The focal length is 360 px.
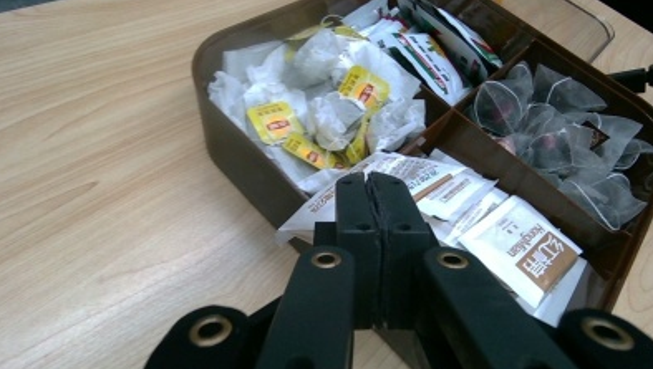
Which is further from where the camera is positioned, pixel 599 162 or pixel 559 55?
pixel 559 55

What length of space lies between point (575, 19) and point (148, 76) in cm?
49.5

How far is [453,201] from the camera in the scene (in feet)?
0.712

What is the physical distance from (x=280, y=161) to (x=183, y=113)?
0.108m

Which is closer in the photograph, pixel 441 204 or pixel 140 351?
pixel 140 351

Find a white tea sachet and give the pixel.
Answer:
[411, 172]

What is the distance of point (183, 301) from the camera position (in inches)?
7.56

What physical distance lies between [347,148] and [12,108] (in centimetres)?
21.8

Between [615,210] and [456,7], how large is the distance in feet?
0.690

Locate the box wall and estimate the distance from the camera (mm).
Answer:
[237, 139], 188 mm

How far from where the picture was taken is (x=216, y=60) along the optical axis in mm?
223

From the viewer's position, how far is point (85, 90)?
25.1cm

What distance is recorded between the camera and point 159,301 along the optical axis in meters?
0.190

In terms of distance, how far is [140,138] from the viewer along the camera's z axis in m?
0.239

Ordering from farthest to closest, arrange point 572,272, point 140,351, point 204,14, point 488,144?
point 204,14 → point 488,144 → point 572,272 → point 140,351

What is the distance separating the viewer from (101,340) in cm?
17.7

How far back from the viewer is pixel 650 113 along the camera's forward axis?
258 mm

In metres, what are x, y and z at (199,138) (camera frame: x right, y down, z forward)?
(-0.087, -0.032, 0.248)

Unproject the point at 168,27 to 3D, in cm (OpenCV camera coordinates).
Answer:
(-13.2, -13.2, 30.0)
